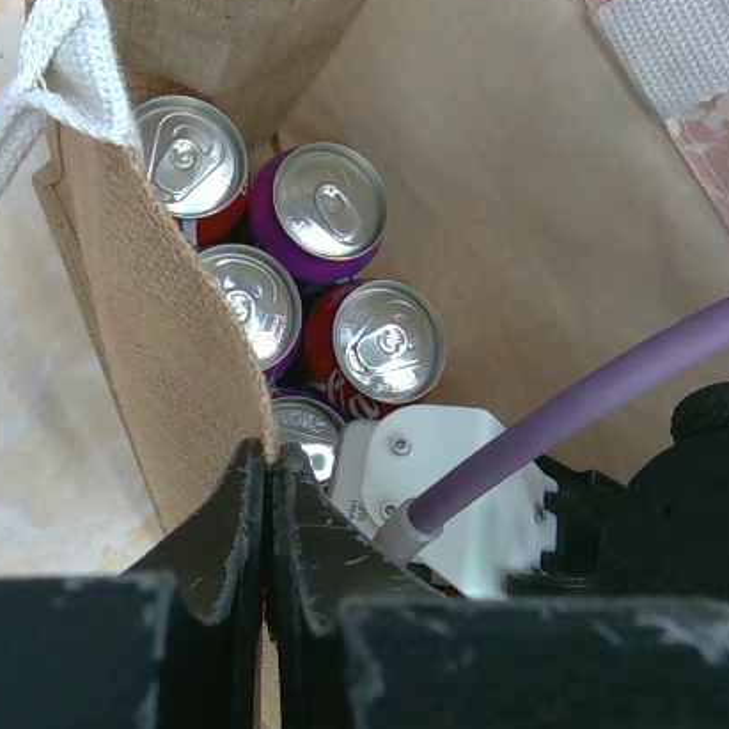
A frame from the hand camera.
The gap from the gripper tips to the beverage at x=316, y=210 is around 17.1 cm.
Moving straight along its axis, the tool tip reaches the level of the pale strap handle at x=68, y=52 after 4.6 cm.
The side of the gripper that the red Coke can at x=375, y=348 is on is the right.
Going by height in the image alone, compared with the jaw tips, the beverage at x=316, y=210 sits higher.
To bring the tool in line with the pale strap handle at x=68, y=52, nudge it left.
